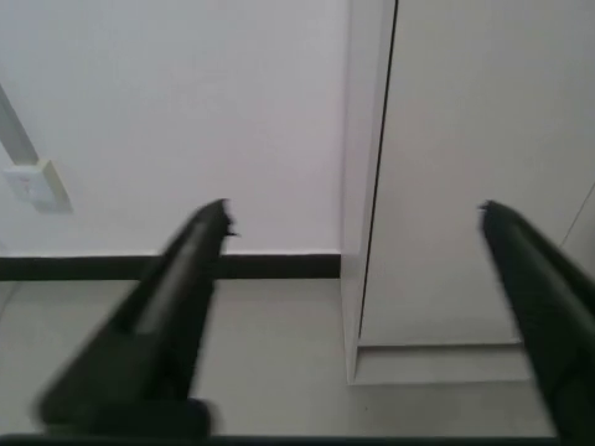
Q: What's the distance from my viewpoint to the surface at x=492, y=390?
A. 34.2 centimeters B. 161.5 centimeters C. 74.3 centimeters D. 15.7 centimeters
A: C
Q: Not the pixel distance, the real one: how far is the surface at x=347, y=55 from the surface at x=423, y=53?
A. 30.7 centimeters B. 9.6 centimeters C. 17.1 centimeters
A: A
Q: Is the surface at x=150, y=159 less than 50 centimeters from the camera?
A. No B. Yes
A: A
